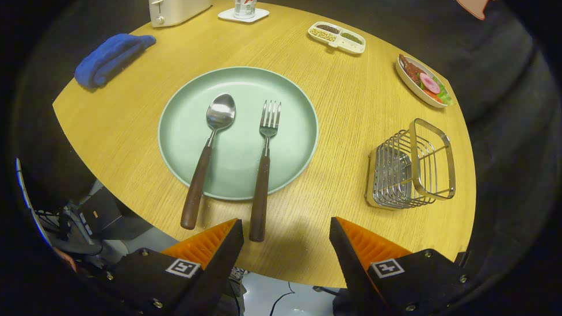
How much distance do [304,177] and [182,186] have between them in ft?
0.501

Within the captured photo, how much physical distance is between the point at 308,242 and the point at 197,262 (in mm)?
149

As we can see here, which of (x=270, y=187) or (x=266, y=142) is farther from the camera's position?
(x=266, y=142)

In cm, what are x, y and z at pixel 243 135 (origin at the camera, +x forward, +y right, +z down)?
(24.2, -5.0, -3.3)

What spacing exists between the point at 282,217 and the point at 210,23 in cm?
58.2

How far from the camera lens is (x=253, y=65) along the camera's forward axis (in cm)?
31.0

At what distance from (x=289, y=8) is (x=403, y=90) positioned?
534mm

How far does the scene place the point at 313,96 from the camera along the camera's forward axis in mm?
294

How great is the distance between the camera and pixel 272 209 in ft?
0.693

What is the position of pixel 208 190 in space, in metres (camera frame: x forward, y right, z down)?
(0.199, -0.082, 0.043)

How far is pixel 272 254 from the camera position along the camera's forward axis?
189 mm

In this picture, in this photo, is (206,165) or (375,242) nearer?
(375,242)

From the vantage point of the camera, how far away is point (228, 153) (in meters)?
0.227

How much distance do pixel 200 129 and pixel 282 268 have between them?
22.4cm

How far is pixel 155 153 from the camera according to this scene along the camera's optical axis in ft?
0.703

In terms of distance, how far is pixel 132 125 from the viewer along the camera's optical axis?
224 mm

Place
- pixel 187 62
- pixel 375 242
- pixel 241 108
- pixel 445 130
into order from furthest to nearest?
pixel 445 130 → pixel 187 62 → pixel 241 108 → pixel 375 242

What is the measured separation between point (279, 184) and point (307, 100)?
0.452ft

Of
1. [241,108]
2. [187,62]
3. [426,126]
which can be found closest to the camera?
[426,126]

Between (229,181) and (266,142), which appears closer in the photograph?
(229,181)

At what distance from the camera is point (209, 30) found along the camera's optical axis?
357 millimetres

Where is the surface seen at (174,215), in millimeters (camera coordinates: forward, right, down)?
(188, -126, 79)

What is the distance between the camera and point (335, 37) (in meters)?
0.384
